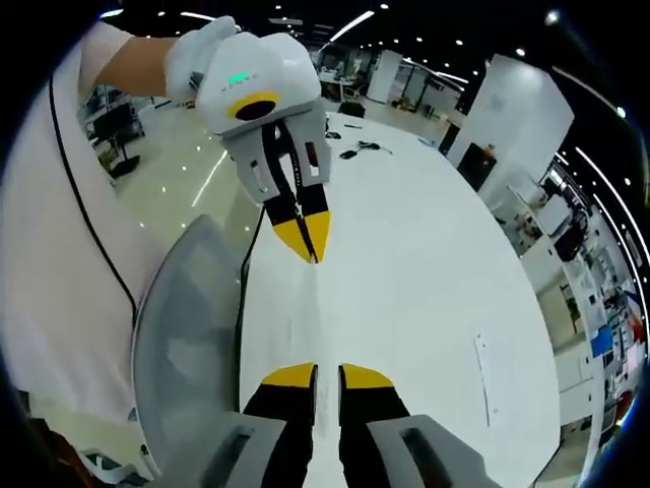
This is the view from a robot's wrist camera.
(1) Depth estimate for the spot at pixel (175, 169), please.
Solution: I'd estimate 79.7 in.
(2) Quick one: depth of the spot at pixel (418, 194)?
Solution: It's 31.7 in away.
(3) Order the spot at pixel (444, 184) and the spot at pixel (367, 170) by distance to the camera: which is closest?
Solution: Going with the spot at pixel (367, 170).
